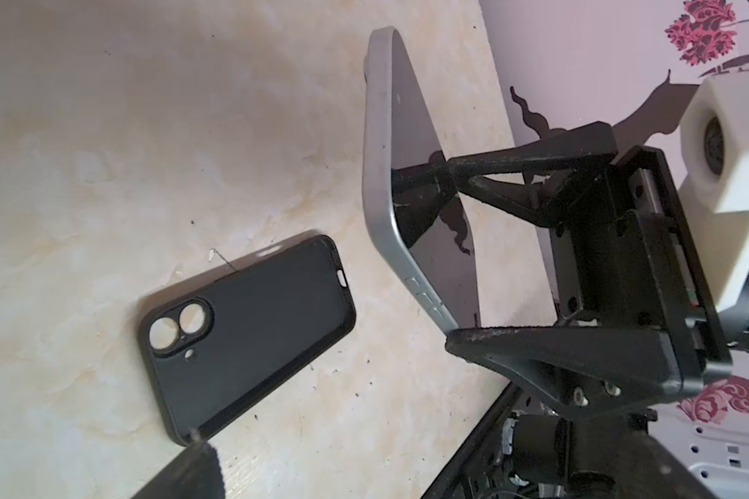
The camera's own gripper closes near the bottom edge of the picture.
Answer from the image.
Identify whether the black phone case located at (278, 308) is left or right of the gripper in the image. Left.
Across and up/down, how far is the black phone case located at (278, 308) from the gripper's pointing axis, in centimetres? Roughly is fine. Left by 9 cm, down by 11 cm.
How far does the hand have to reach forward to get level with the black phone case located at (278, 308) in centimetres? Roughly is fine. About 19 cm.
